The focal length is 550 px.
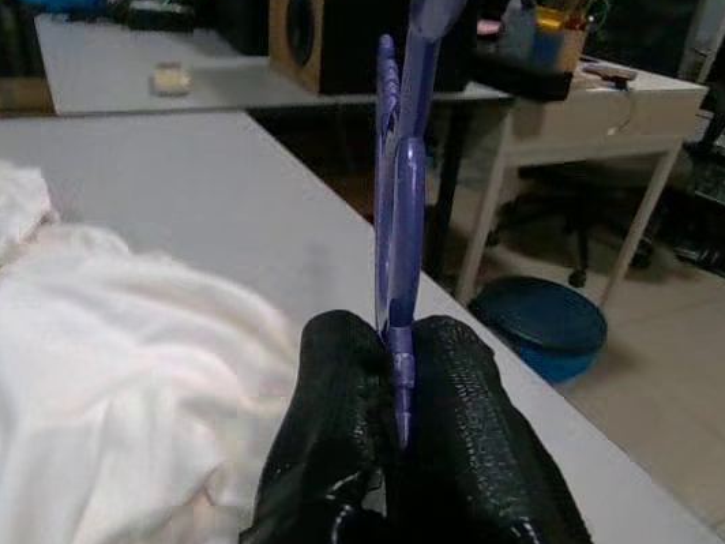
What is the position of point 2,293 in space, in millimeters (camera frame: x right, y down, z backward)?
(-156, 9, -234)

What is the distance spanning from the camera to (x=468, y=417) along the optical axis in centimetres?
6.6

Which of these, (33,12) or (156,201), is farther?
(33,12)

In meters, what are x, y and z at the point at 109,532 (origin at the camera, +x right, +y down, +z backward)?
(-0.081, 0.084, -0.174)

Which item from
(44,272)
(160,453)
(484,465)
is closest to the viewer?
(484,465)

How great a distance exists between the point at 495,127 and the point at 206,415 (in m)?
0.868

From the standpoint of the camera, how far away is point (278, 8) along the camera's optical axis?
0.894 meters

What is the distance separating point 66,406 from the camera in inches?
7.81

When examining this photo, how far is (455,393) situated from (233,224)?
1.303ft

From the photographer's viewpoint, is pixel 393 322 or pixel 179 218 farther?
pixel 179 218

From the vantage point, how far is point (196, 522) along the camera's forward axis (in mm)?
189

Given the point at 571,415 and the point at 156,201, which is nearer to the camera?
the point at 571,415

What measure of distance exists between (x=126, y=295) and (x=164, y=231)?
17.9 cm

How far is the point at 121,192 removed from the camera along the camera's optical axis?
47.3 cm

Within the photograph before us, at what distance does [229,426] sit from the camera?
203 millimetres

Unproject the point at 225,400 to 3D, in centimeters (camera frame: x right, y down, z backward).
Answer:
(-5.2, 4.9, -20.9)

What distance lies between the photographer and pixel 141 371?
21.4 cm

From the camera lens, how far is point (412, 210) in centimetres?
8.2

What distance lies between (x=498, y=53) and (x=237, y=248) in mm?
732

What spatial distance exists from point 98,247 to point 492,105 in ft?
2.444

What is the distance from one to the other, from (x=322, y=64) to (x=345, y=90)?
0.169ft

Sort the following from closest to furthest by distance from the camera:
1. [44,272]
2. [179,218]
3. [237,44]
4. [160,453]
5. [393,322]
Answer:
[393,322]
[160,453]
[44,272]
[179,218]
[237,44]

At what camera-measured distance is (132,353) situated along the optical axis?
0.730ft
